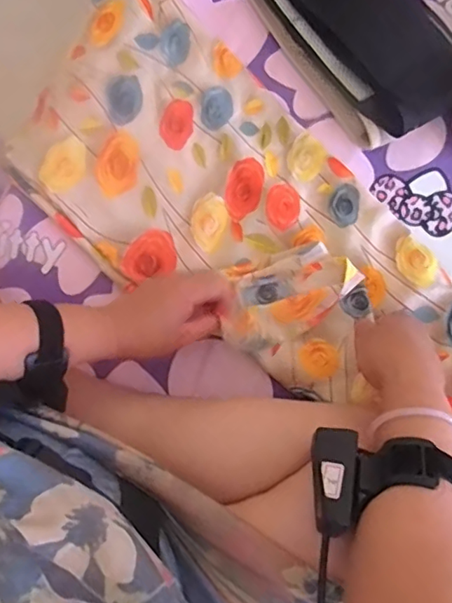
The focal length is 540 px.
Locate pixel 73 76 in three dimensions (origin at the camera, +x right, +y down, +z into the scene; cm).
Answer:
(-17.5, -25.9, 60.0)

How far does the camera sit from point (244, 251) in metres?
0.574

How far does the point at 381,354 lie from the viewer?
440 mm

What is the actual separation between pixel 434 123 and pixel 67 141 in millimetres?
402

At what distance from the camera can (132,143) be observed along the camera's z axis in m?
0.592

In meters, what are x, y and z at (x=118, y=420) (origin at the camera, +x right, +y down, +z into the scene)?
(-0.098, 0.107, 0.487)

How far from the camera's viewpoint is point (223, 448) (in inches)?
17.94

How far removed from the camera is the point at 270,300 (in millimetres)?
561

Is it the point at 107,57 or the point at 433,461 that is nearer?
the point at 433,461

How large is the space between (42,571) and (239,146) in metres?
0.463

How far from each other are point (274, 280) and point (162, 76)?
269 millimetres

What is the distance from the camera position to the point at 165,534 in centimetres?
40.8

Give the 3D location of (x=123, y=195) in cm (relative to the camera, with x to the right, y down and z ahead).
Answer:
(-11.2, -11.6, 57.9)

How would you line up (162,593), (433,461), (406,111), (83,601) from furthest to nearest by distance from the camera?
(406,111) > (433,461) > (162,593) > (83,601)

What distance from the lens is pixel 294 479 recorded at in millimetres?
432

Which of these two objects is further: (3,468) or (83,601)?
(3,468)

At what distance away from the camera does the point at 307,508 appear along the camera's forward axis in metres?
0.410

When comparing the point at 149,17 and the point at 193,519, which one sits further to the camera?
the point at 149,17

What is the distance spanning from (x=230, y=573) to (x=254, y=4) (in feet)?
1.932

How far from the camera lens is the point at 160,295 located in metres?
0.490

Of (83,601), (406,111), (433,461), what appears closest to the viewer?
(83,601)

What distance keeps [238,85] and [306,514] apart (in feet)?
1.463

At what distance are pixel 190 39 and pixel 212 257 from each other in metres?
0.253
